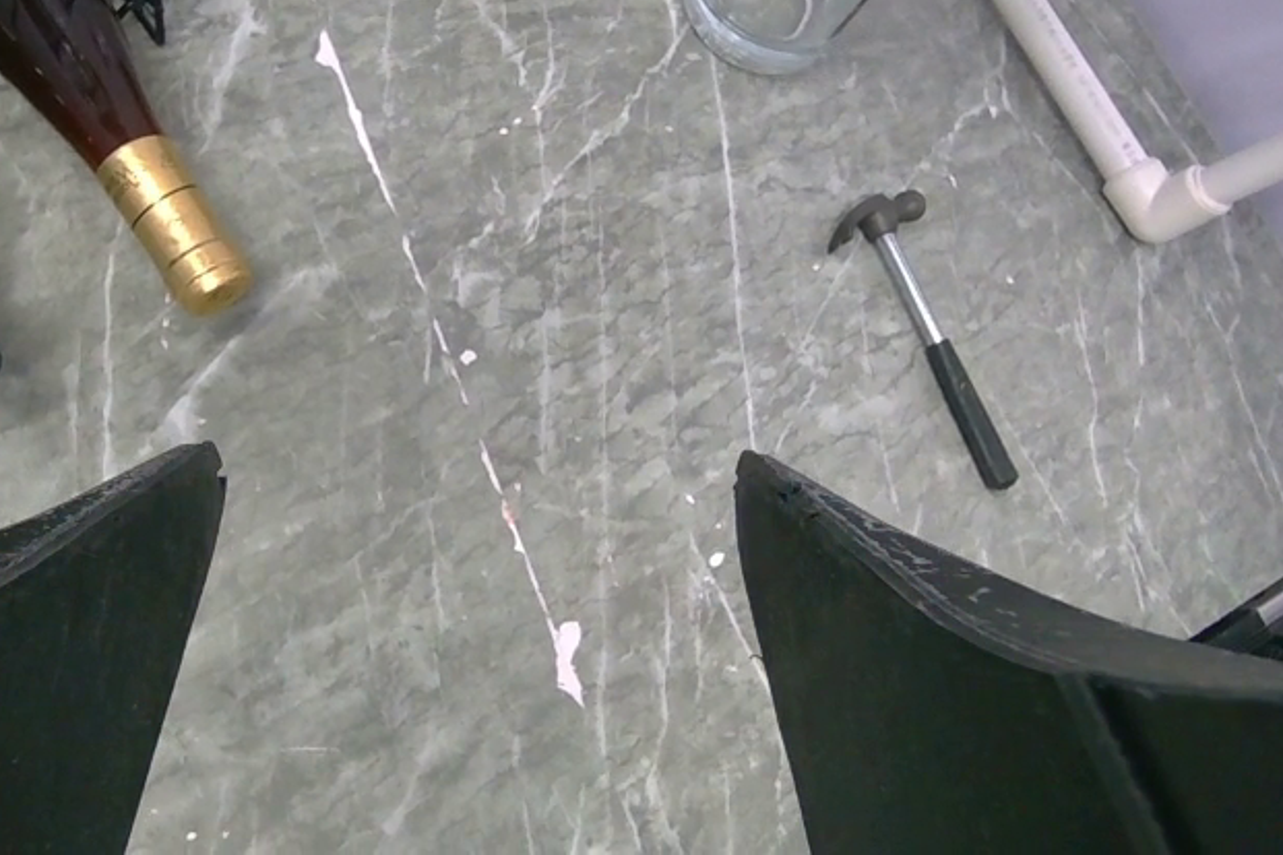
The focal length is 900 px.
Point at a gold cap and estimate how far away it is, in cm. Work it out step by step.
Position in the image: (145, 178)
Opposite edges: (125, 144), (225, 306)
Apparent span = sqrt((225 - 125)^2 + (306 - 144)^2) = 190 px
Actual span ≈ 6.8 cm
Distance from the camera = focal length * actual span / apparent span = 900 * 6.8 / 190 = 32.2 cm
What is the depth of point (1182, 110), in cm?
62.7
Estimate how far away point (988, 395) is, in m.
0.479
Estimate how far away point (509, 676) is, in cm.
35.3
